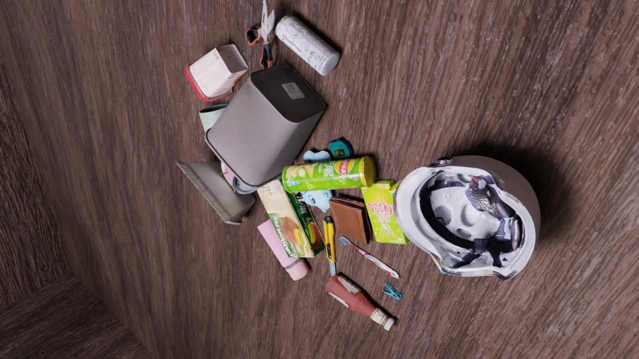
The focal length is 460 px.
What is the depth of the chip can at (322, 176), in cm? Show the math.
Opposite edges: (281, 178), (375, 171)
True span across the view: about 22.0 cm
Span in pixels = sqrt((375 - 281)^2 + (178 - 171)^2) = 94 px
Distance from the camera = focal length * true span / span in pixels = 460 * 22.0 / 94 = 107.7 cm
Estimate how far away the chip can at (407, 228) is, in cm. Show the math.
Opposite edges: (399, 181), (441, 272)
True span across the view: about 21.4 cm
Span in pixels = sqrt((441 - 399)^2 + (272 - 181)^2) = 100 px
Distance from the camera = focal length * true span / span in pixels = 460 * 21.4 / 100 = 98.4 cm
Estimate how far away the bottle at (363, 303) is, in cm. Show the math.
Opposite edges: (329, 279), (391, 327)
True span across the view: about 21.5 cm
Span in pixels = sqrt((391 - 329)^2 + (327 - 279)^2) = 78 px
Distance from the camera = focal length * true span / span in pixels = 460 * 21.5 / 78 = 126.8 cm
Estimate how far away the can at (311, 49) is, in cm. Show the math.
Opposite edges: (278, 21), (334, 68)
True span across the view: about 15.6 cm
Span in pixels = sqrt((334 - 278)^2 + (68 - 21)^2) = 73 px
Distance from the camera = focal length * true span / span in pixels = 460 * 15.6 / 73 = 98.3 cm
